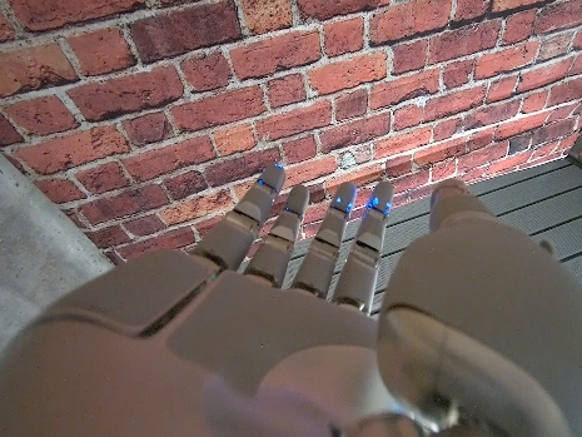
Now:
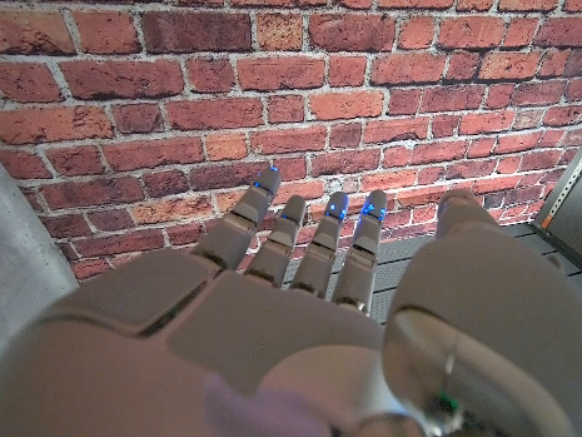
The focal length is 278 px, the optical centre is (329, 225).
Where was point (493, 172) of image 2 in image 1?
[518, 112]
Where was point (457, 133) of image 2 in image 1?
[472, 79]
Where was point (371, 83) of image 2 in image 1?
[371, 44]
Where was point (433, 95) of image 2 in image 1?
[442, 43]
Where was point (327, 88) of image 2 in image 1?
[325, 59]
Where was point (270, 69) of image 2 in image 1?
[264, 52]
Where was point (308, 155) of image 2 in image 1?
[316, 133]
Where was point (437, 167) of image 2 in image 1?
[453, 119]
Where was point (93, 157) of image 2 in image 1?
[116, 172]
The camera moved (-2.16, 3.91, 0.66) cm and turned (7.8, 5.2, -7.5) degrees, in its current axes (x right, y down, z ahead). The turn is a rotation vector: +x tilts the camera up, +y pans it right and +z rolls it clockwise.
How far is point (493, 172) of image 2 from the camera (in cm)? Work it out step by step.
In image 1: (518, 112)
Lens distortion: small, but non-square pixels can throw off triangulation
Depth by eye ≈ 91.2 cm
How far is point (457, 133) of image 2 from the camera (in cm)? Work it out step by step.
In image 1: (472, 79)
Lens distortion: small, but non-square pixels can throw off triangulation
Depth by eye ≈ 78.7 cm
